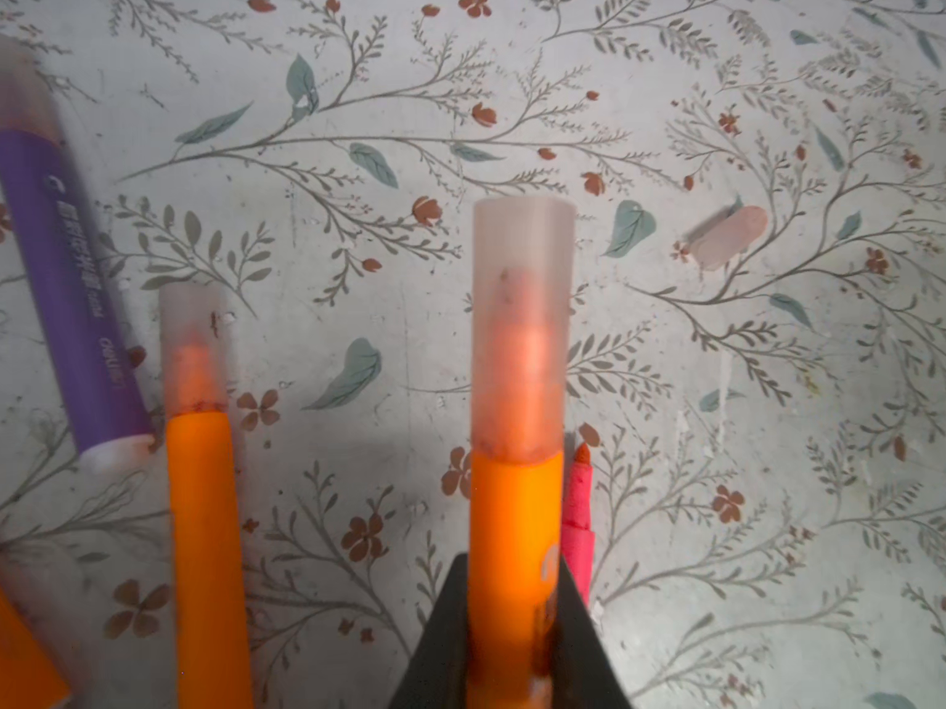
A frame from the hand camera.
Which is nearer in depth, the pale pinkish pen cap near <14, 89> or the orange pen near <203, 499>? the orange pen
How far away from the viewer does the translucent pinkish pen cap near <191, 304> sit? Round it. around 5 inches
